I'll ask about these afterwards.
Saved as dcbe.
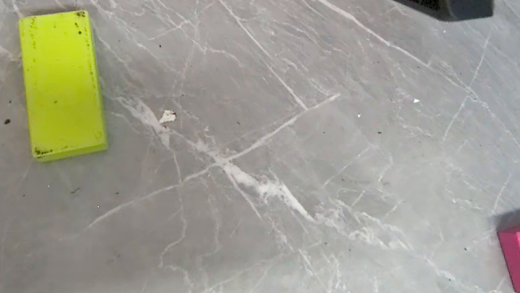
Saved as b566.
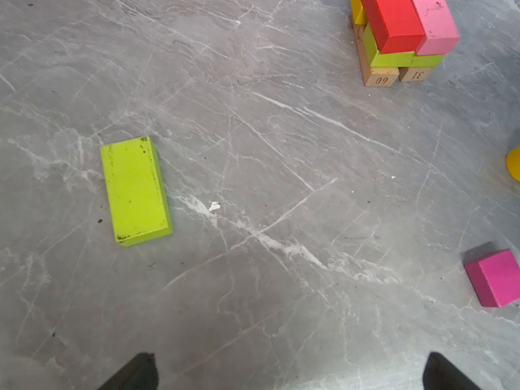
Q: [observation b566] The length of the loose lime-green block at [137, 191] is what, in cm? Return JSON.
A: {"estimate_cm": 6.2}
